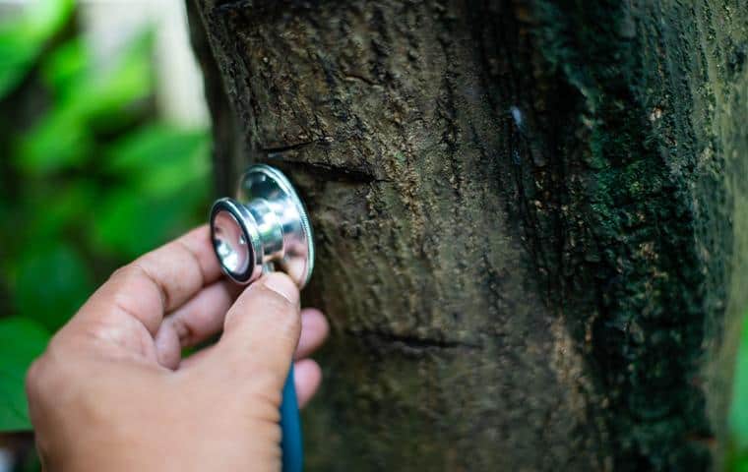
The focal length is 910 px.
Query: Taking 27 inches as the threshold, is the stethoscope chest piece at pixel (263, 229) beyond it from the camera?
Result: no
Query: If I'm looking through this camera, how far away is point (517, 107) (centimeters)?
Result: 27.9 centimeters
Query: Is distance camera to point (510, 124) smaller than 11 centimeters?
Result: no
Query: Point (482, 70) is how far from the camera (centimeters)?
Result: 27.9 centimeters
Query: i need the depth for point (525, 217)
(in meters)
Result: 0.299 meters
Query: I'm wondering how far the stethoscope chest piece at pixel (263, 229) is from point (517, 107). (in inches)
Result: 3.7 inches
